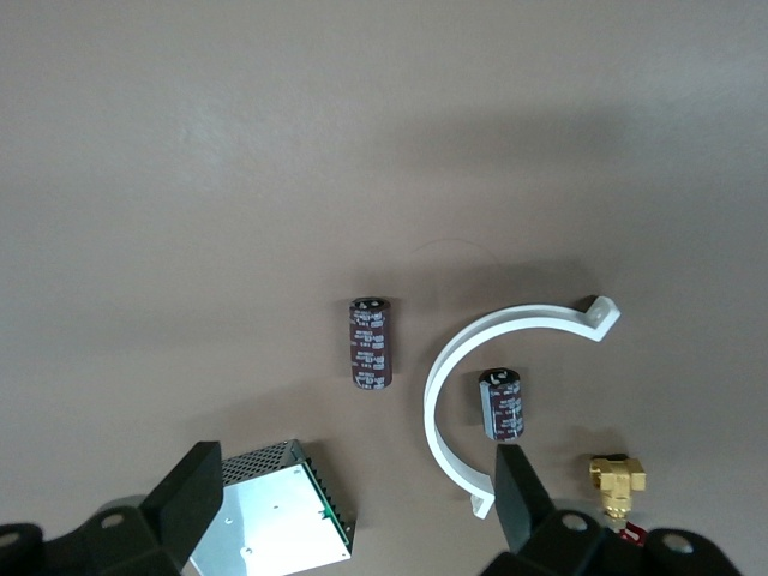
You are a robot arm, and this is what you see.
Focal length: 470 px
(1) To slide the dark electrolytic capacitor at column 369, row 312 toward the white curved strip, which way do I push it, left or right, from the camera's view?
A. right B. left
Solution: A
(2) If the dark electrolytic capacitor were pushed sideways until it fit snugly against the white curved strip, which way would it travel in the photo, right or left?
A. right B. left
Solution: A
